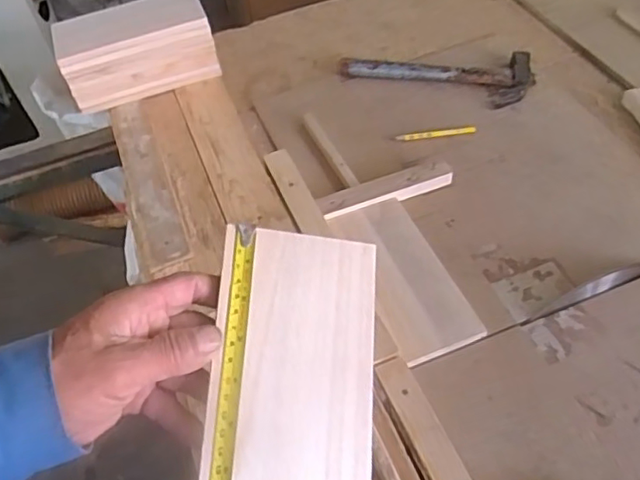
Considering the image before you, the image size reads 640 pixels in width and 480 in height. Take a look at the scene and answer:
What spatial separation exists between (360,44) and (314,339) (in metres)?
0.71

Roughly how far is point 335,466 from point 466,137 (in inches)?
22.43

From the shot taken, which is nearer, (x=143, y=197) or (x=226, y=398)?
(x=226, y=398)

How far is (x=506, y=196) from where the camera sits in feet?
2.40

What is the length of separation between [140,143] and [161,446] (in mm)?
781

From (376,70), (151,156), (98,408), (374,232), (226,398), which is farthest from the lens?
(376,70)

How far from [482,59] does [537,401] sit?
55.1 cm

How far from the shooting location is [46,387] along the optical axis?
30.7 centimetres

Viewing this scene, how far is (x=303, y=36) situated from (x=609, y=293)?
65.0 cm

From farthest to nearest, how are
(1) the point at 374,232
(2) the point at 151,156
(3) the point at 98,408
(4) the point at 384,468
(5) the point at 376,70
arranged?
1. (5) the point at 376,70
2. (2) the point at 151,156
3. (1) the point at 374,232
4. (4) the point at 384,468
5. (3) the point at 98,408

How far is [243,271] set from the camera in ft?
1.25

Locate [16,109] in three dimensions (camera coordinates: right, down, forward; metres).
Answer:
(-0.825, -0.354, 1.619)

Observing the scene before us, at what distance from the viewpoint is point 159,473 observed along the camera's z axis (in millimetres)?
1310

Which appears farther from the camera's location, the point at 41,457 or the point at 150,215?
the point at 150,215

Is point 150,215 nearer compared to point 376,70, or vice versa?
point 150,215

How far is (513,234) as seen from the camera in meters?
0.69

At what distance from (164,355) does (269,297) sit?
0.248ft

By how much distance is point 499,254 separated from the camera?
685 mm

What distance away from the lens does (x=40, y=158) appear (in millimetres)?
1023

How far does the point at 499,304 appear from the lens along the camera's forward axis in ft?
2.11

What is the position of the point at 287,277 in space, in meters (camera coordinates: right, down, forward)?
(-0.021, 0.024, 0.384)

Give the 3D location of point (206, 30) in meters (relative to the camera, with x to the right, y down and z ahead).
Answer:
(-0.161, -0.297, 0.843)

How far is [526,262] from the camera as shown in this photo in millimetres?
673
